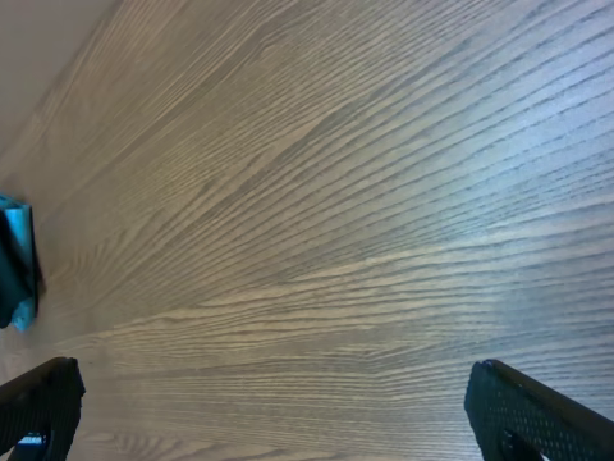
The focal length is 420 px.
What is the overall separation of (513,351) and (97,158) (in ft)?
1.735

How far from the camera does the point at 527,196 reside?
267 millimetres

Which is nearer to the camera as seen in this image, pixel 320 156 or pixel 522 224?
pixel 522 224

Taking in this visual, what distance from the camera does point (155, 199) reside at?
0.485m

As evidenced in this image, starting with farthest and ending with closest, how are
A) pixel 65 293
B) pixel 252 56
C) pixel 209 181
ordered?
pixel 65 293
pixel 209 181
pixel 252 56

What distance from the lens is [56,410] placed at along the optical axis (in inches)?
3.19

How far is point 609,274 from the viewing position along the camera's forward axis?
25.0 cm

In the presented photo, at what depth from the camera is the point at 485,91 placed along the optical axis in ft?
0.892

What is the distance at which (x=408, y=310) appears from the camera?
323 millimetres

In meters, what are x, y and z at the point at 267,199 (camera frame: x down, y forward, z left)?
(-0.029, 0.386, 0.037)

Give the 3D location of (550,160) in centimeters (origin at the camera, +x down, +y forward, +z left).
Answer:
(-4.2, 25.8, -14.4)

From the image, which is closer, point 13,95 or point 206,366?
point 206,366

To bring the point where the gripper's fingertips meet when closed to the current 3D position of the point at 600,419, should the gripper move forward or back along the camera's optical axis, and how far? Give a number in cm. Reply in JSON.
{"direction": "back", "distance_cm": 2.6}

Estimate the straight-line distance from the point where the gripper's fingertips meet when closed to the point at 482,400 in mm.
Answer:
46

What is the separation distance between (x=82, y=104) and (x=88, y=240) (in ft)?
0.638

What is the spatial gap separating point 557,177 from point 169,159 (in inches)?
14.53

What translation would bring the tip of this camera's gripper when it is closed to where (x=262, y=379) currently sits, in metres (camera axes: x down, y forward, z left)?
(0.118, 0.328, 0.038)

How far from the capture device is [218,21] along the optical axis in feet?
1.280

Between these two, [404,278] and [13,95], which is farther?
[13,95]

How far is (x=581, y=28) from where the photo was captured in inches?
9.49

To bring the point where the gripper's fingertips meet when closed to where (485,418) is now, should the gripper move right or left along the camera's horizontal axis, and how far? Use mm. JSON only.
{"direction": "right", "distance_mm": 46}

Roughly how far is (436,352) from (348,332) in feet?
0.240

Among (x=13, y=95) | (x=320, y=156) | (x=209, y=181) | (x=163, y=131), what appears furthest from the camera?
(x=13, y=95)

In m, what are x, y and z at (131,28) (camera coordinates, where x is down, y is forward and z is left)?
(-0.236, 0.467, 0.206)

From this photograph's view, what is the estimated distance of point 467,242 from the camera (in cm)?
29.1

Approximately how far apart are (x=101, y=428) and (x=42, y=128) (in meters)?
0.497

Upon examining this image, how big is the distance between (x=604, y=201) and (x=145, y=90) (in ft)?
1.461
